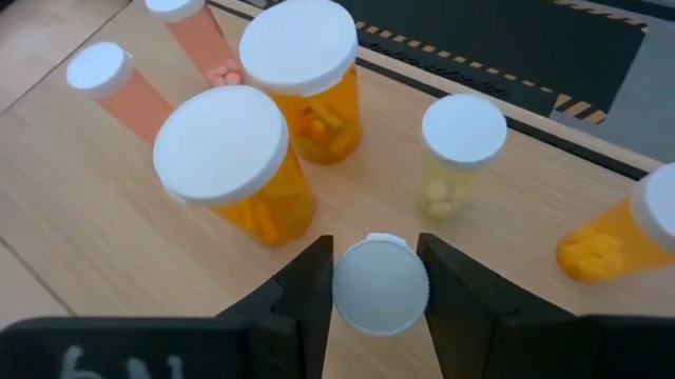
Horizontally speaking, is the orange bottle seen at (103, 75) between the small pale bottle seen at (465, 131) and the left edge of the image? yes
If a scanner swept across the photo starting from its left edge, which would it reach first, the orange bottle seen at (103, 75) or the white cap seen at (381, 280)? the orange bottle
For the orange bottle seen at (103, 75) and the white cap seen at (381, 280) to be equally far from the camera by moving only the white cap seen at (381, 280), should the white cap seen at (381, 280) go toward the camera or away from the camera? away from the camera
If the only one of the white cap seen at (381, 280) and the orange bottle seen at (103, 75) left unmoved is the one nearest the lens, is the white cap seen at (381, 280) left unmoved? yes
